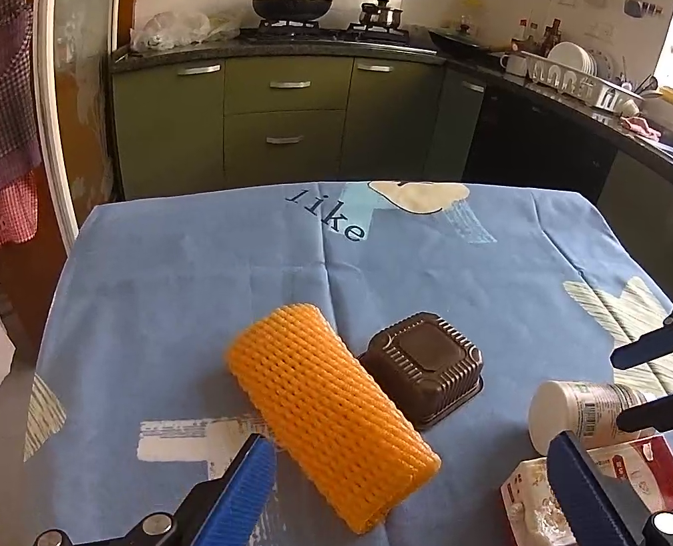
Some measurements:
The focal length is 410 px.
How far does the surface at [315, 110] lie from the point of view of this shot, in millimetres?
approximately 1469 mm
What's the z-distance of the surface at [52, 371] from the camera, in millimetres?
approximately 241 mm
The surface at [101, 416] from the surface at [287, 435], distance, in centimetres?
approximately 12.6 cm
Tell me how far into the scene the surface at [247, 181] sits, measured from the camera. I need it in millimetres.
approximately 1547 mm
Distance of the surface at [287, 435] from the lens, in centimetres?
approximately 19.9 cm
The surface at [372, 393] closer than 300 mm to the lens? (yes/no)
yes
